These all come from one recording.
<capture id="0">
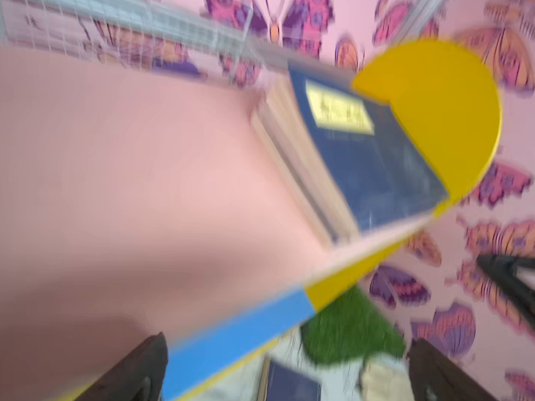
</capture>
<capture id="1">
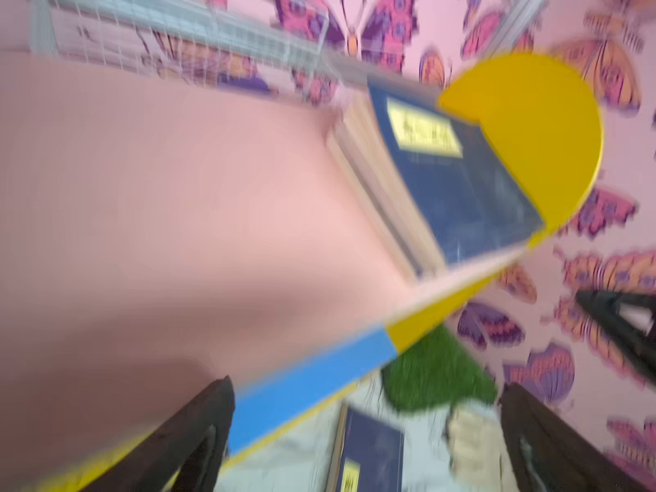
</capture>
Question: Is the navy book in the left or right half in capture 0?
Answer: Right

